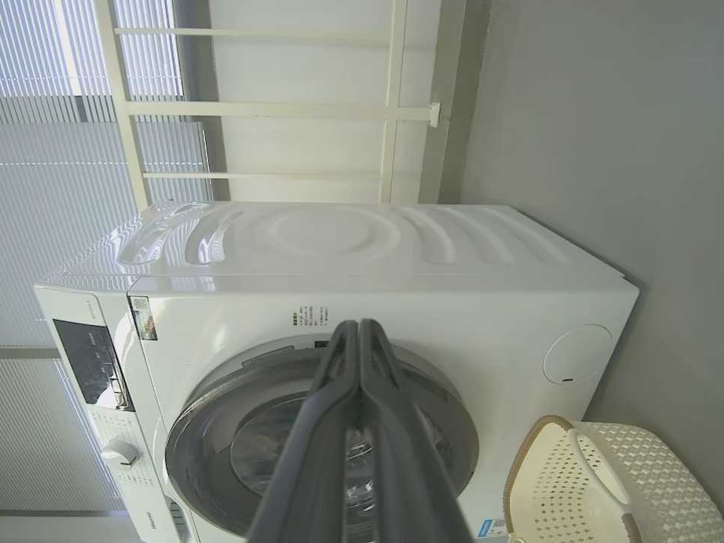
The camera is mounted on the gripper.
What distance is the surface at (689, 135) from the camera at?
16.8 in

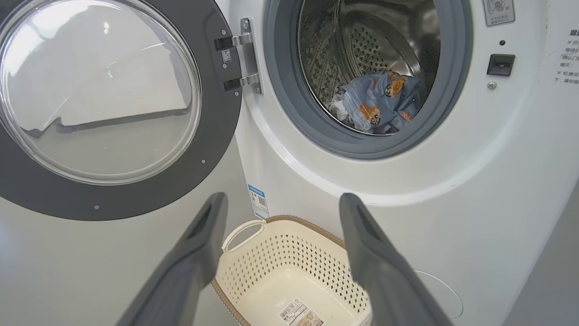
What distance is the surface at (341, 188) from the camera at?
20.4 in

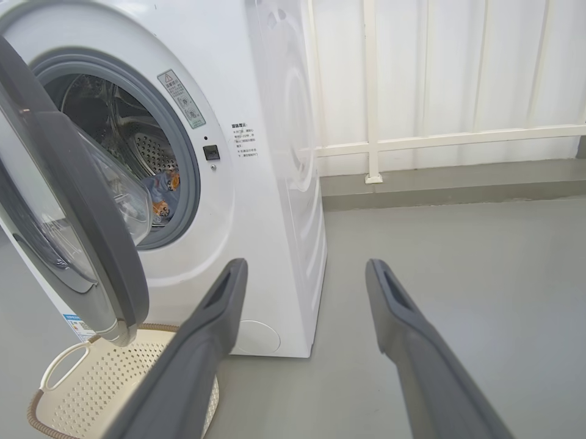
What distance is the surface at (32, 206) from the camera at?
19.0 in

